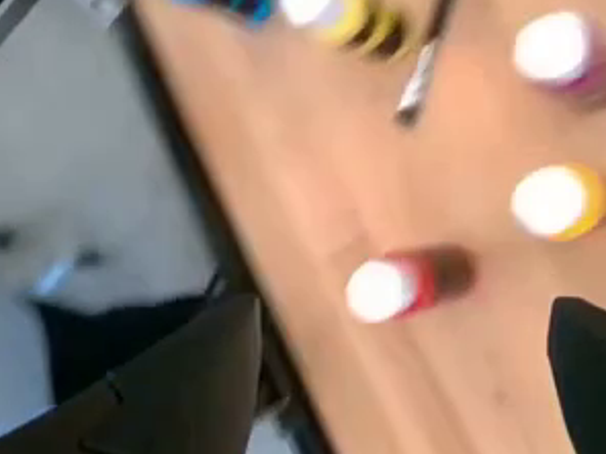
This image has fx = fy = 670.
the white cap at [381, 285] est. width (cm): 3.3
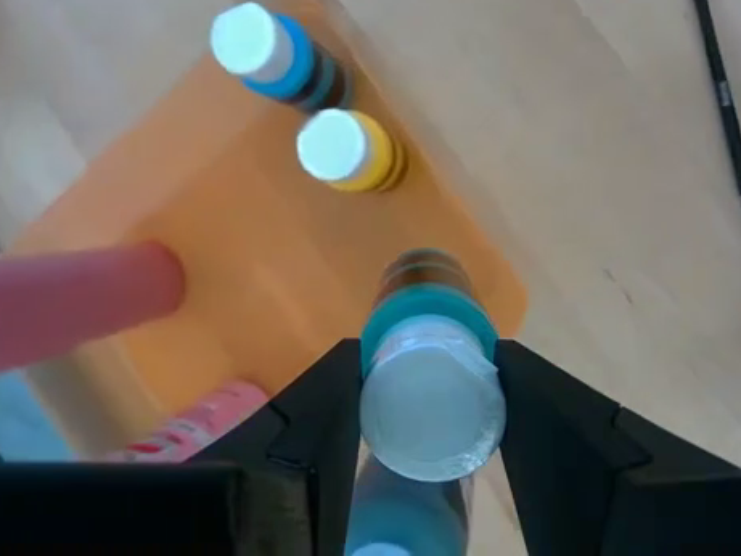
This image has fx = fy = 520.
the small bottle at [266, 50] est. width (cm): 3.2
